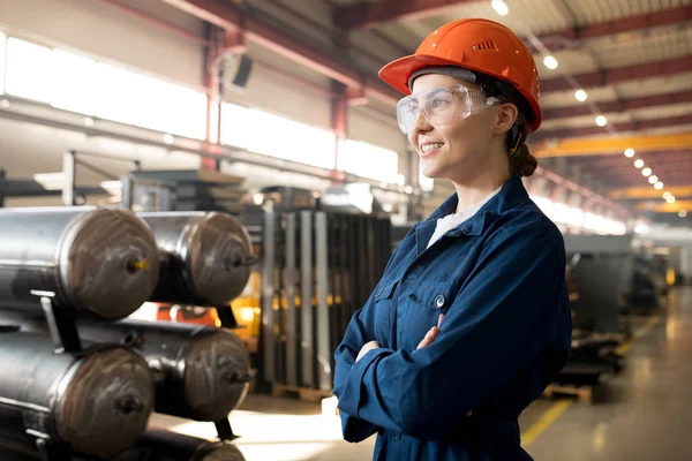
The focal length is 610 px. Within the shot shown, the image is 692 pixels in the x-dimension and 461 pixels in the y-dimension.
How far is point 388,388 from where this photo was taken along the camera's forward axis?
1.35m

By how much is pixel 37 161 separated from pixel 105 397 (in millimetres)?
5221

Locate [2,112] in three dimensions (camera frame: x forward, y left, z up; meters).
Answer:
(5.77, 3.26, 1.12)

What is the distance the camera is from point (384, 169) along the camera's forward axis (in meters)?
14.3

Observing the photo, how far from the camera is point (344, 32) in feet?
37.8

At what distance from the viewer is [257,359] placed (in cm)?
667

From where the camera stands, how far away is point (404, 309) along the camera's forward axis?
1519 mm

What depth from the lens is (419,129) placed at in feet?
5.15

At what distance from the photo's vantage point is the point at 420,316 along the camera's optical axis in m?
1.46

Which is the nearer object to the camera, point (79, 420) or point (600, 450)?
point (79, 420)

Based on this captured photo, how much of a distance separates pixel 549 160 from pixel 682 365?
14796mm

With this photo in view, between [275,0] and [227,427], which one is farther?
[275,0]

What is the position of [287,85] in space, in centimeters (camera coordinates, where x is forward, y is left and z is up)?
(1131, 109, 270)

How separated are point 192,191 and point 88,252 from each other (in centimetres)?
304

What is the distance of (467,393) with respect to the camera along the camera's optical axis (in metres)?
1.29

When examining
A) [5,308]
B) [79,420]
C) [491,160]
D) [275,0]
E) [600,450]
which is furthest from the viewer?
[275,0]

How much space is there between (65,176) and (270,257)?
2276mm

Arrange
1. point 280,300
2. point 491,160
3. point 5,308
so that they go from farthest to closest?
point 280,300 → point 5,308 → point 491,160

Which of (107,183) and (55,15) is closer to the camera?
(107,183)

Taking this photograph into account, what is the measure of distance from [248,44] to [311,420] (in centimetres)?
700

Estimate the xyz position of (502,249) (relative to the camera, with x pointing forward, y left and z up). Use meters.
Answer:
(1.37, -0.35, -0.04)

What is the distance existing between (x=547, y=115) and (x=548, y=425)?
13.5 m

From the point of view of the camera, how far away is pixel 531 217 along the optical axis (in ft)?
4.67
